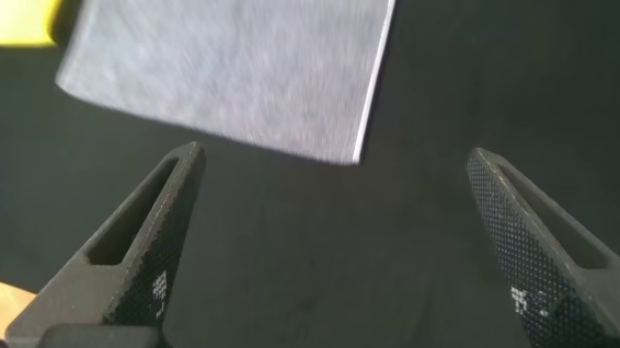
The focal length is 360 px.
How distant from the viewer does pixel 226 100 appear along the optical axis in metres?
0.36

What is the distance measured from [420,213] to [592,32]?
22.9cm

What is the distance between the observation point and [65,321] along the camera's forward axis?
0.07 m

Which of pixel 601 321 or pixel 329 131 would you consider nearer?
pixel 601 321

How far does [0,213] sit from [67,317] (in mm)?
446

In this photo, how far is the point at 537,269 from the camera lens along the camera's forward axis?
8.6 cm

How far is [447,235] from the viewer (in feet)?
1.06

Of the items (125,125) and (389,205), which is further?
(125,125)

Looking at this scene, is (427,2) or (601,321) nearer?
(601,321)

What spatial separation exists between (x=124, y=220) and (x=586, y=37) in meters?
0.40

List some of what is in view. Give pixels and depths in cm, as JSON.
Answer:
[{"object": "grey towel", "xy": [236, 61], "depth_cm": 36.4}]

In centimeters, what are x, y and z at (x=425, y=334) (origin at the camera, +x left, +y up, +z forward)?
(-10.3, -14.4, 31.7)

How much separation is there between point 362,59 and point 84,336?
33.1 cm

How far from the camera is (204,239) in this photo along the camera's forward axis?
357 millimetres

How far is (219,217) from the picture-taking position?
356mm

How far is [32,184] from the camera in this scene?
15.42 inches

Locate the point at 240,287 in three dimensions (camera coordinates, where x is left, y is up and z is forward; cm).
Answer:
(6.8, -11.0, 34.6)

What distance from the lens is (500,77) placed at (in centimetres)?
33.0
